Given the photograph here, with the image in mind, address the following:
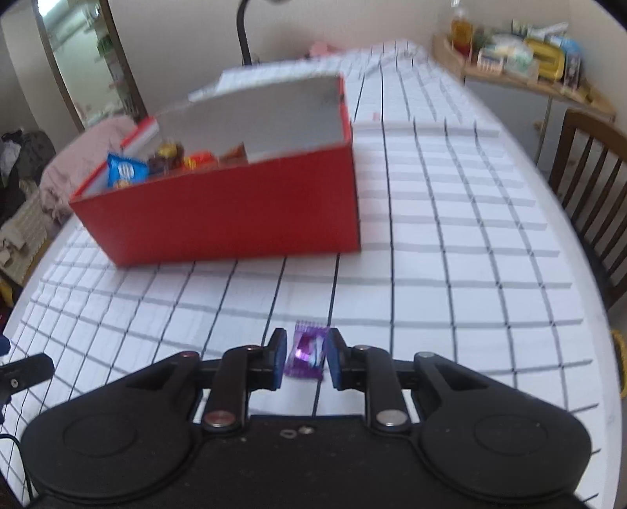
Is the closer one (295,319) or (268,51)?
(295,319)

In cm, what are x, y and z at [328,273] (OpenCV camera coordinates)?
(1.8, 0.7, 24.4)

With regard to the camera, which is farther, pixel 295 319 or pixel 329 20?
pixel 329 20

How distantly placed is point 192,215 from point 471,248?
243 mm

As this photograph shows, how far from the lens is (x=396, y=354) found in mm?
189

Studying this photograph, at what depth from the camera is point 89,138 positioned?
32.95 inches

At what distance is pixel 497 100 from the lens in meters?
0.57

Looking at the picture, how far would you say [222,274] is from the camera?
26.2cm

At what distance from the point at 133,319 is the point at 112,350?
3.9 cm

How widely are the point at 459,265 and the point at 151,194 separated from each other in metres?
0.26

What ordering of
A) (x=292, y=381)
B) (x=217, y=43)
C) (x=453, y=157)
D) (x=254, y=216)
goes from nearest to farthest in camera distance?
(x=292, y=381), (x=254, y=216), (x=453, y=157), (x=217, y=43)

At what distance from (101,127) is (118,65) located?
2.21 m

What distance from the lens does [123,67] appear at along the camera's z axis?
183.3 centimetres

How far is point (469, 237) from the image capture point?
243 millimetres

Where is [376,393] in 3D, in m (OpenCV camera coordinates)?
(0.017, 0.032, 0.067)

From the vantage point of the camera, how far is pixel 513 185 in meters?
0.28

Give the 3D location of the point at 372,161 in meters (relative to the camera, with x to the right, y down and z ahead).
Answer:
(0.080, -0.130, 0.345)

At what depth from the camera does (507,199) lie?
0.27m

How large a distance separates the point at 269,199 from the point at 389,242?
0.12 m

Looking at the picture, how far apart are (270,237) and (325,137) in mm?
208

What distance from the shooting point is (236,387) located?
70mm

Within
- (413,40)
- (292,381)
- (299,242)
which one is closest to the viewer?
(292,381)

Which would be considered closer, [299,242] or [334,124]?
[299,242]
